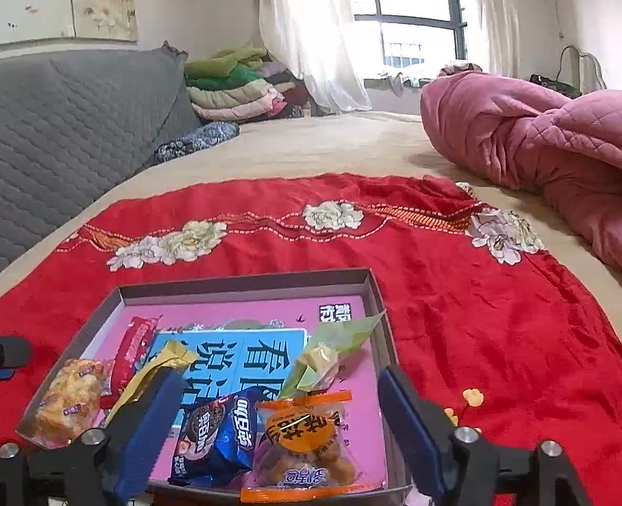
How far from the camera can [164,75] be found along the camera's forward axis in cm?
135.2

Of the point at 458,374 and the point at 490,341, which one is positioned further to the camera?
the point at 490,341

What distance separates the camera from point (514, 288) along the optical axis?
1.041 ft

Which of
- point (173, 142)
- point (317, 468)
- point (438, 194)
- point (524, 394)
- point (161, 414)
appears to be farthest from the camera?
point (173, 142)

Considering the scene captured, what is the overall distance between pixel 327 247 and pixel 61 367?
340 millimetres

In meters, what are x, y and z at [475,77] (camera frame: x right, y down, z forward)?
(0.391, -0.417, 0.599)

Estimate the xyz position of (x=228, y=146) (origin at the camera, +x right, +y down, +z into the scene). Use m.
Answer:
(-0.308, -0.412, 1.160)

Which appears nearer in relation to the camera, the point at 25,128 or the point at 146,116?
the point at 25,128

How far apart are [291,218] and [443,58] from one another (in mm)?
3498

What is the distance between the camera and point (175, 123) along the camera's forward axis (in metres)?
1.40

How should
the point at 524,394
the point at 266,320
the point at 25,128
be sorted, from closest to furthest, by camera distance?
the point at 524,394 < the point at 266,320 < the point at 25,128

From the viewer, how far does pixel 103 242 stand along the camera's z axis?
50.7 centimetres

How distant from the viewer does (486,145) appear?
0.58 m

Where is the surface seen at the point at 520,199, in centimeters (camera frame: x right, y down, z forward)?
(43.8, -12.0, 56.2)

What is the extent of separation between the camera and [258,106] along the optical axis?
1.68 meters

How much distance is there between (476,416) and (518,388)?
5.2 centimetres

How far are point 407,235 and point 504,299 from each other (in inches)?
6.12

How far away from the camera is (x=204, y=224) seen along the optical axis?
1.698 ft

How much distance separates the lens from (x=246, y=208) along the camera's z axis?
0.56 m

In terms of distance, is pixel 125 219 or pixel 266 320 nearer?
pixel 266 320

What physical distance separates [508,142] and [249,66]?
1.66m

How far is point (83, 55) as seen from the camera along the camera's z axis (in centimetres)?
83.3

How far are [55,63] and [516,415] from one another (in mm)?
1338
